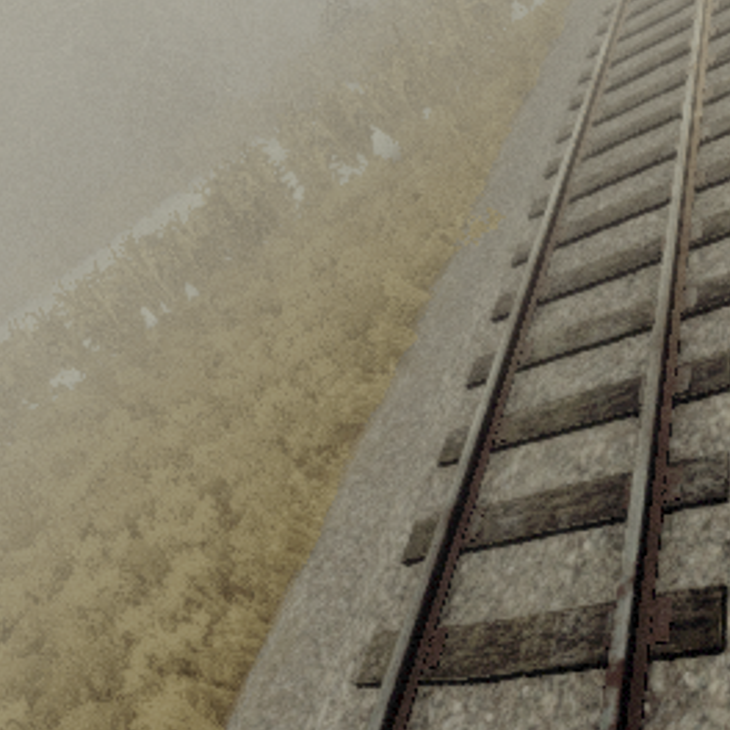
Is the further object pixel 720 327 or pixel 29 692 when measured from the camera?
pixel 29 692

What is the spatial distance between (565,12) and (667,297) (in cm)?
1448

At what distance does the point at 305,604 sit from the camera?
24.5 feet

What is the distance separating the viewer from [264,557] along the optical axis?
8.74 m

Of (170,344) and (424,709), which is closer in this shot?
(424,709)

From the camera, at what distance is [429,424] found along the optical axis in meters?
8.33

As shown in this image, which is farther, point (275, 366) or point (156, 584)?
point (275, 366)

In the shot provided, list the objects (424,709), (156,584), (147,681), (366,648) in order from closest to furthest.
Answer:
(424,709) → (366,648) → (147,681) → (156,584)

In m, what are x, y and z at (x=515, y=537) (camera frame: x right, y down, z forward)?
(1.05, 1.19, 6.16)

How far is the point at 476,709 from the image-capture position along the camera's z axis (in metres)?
5.29

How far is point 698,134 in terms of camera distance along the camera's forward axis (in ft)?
30.5

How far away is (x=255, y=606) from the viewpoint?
27.9ft

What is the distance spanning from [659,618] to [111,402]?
12.7m

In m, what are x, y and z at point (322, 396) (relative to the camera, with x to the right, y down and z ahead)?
(-0.50, 0.36, 10.72)

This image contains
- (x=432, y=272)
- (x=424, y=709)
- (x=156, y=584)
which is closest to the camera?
(x=424, y=709)

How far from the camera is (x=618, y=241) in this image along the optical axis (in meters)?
8.68

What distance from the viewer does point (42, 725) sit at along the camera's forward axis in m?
9.09

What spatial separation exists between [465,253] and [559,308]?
3218 millimetres

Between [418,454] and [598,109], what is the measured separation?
652 centimetres

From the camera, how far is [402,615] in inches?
251

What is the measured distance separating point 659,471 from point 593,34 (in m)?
11.6

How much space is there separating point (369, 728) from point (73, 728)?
151 inches

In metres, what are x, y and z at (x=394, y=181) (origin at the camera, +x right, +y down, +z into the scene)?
(0.57, -3.52, 16.65)
